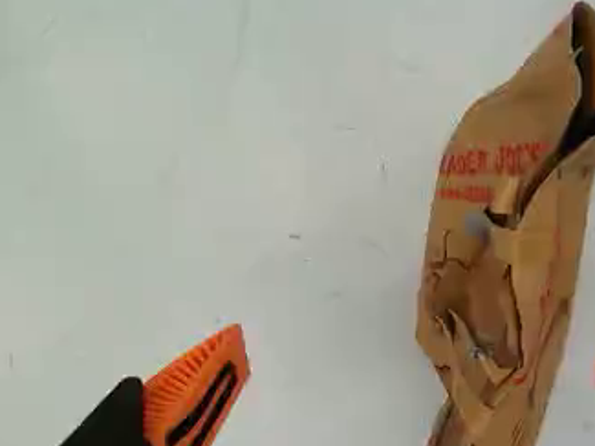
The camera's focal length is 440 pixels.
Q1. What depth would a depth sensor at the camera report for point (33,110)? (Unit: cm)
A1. Depth: 74.2 cm.

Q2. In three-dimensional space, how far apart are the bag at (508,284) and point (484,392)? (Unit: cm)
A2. 7.0 cm

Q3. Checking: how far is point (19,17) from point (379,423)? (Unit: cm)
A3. Around 76.1 cm.

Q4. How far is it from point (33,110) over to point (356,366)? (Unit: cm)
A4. Roughly 58.0 cm.

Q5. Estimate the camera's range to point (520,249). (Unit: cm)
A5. The depth is 23.7 cm.

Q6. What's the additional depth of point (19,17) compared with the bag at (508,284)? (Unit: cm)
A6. The gap is 49.0 cm.

